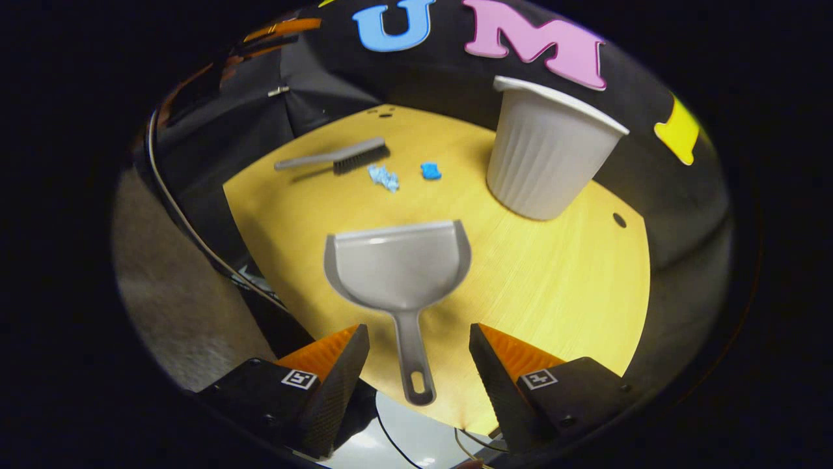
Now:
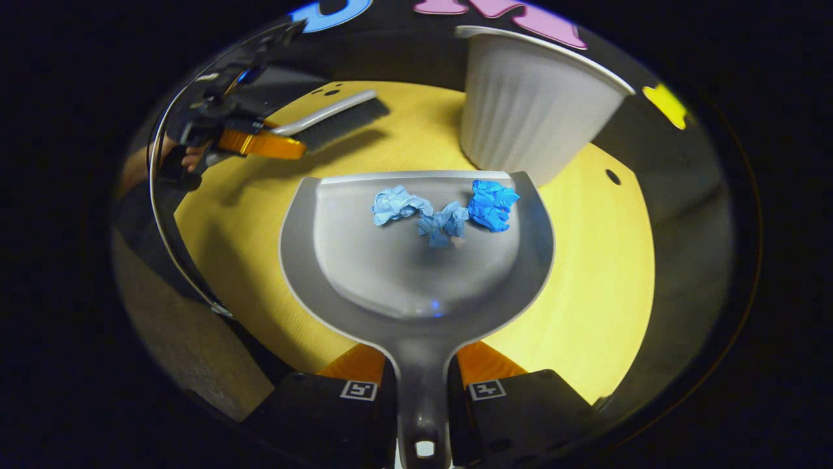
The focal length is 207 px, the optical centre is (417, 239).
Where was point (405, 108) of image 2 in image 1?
[445, 142]
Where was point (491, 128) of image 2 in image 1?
[511, 172]
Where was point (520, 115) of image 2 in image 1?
[532, 165]
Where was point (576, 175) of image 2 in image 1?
[577, 214]
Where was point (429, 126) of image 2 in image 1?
[463, 160]
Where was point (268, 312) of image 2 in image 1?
[309, 287]
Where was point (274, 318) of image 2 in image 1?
[313, 293]
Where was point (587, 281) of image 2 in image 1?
[572, 299]
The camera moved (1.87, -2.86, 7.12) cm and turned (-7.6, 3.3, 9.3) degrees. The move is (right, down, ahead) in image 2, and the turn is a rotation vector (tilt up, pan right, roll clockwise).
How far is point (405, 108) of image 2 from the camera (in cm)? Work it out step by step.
Same point in image 1: (445, 142)
Lens distortion: too large to triangulate
Estimated depth ~ 34.3 cm
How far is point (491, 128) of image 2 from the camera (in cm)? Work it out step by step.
Same point in image 1: (511, 172)
Lens distortion: too large to triangulate
Estimated depth ~ 18.6 cm
